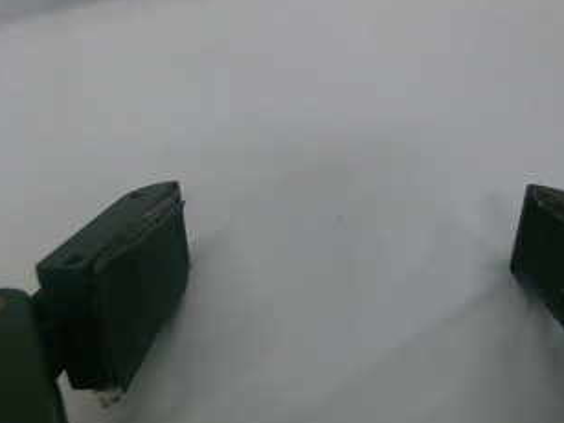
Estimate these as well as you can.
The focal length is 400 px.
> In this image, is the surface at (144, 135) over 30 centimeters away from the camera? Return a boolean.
false
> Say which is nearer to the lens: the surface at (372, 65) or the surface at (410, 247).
the surface at (410, 247)
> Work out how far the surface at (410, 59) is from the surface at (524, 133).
5.0 centimeters
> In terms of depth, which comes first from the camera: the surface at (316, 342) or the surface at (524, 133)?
the surface at (316, 342)
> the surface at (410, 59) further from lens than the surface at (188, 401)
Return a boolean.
true
